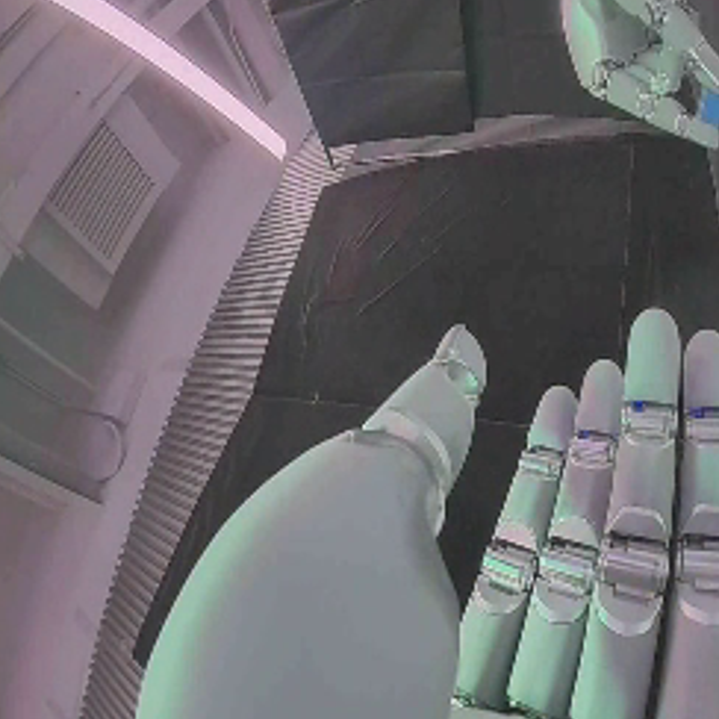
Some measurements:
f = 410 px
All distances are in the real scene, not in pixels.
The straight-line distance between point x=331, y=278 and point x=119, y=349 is 1.31m.
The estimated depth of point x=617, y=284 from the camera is 0.74m.
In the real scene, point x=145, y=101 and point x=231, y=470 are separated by 1.95m, point to point.
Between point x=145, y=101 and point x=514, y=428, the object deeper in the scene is point x=145, y=101.
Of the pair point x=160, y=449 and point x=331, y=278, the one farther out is point x=160, y=449.
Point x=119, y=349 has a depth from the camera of 1.93m.
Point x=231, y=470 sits 1.21m from the camera.
